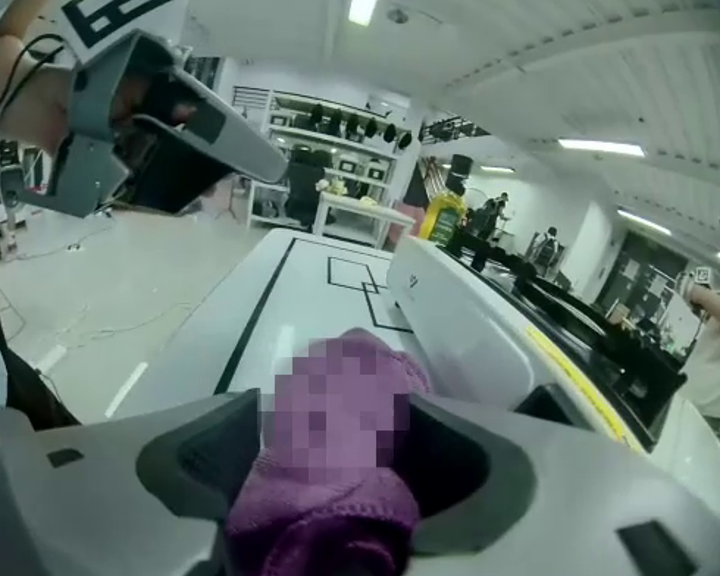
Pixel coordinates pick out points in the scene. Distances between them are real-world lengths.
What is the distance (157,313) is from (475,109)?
5135mm

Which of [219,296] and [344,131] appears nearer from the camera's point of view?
[219,296]

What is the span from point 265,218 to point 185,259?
1.44 meters

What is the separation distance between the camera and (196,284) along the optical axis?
1490mm

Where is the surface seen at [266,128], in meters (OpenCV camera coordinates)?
(-1.208, -2.198, 2.455)

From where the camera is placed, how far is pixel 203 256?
1876 millimetres

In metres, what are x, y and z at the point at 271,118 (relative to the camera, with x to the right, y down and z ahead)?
(-1.163, -2.385, 2.467)

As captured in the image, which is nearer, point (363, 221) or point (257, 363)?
point (257, 363)

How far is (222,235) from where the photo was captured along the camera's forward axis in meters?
2.42

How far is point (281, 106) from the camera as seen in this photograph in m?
2.54

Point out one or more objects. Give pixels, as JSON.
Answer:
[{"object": "cloth", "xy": [326, 506]}]

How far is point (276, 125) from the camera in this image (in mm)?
2457

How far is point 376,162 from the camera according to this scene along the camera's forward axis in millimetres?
3091

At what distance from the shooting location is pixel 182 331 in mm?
144

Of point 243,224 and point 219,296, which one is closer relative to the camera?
point 219,296

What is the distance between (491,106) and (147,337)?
5224 mm

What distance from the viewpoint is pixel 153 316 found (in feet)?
3.49

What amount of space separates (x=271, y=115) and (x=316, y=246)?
10.802 ft
